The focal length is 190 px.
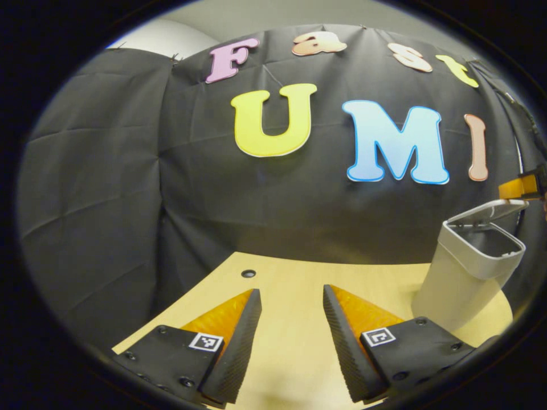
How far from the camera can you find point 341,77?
0.498 metres

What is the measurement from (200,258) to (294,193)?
2.172 feet

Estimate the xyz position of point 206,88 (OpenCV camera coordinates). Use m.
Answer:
(-0.348, -0.660, 0.692)

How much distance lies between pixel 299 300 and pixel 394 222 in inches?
18.29

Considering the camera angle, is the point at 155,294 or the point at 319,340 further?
the point at 155,294

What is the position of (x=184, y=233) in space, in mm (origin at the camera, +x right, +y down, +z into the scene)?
(-493, 175, 909)

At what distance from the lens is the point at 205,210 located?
0.820 meters

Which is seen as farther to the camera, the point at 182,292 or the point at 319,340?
the point at 182,292

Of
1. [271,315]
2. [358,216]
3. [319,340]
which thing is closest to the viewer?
[319,340]

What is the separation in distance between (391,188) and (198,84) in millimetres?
1063

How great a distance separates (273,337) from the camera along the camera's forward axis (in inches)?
14.24

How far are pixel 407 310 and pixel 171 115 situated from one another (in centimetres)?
142.4

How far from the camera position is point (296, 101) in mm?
576

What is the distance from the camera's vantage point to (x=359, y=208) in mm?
597

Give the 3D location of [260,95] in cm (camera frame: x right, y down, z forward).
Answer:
(-6.3, -50.2, 61.3)

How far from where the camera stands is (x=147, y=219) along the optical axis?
78.2 centimetres

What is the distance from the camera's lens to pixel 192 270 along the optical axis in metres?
0.922

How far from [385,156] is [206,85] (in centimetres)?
89.7

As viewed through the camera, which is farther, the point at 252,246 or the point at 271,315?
the point at 252,246

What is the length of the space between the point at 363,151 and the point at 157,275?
1.203 meters

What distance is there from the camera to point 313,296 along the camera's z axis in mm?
539

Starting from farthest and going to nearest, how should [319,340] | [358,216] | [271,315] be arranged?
[358,216], [271,315], [319,340]

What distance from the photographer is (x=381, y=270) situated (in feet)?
2.026
